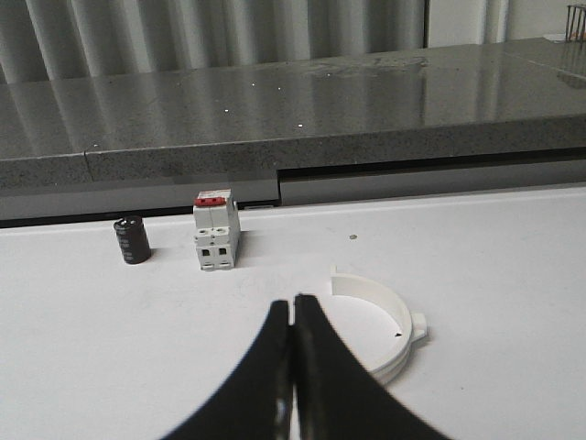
- What's the camera depth reading for the point at (x=350, y=292) (inches)? Answer in JSON.
- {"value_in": 16.4}
- Does the point at (x=117, y=357) or the point at (x=436, y=391) sit farther from the camera? Answer in JSON.
- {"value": "point at (x=117, y=357)"}
- Estimate the distance that separates the point at (x=51, y=348) and the point at (x=394, y=250). I need it in inches. Answer in JSON.
- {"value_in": 13.2}
- Kindly provide the distance between the point at (x=350, y=292) and the point at (x=352, y=317). I need it in inches. Answer in JSON.
- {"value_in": 1.2}
- From this vantage point, how far off is the point at (x=51, y=348) (inches)? Answer in JSON.
- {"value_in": 15.3}
- how far away is the point at (x=352, y=317) from the camera in this shot
I need it in inches. Answer in JSON.
- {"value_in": 15.5}
- Does the point at (x=433, y=218) sit beyond the 40 inches mark from the camera? Answer in JSON.
- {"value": false}
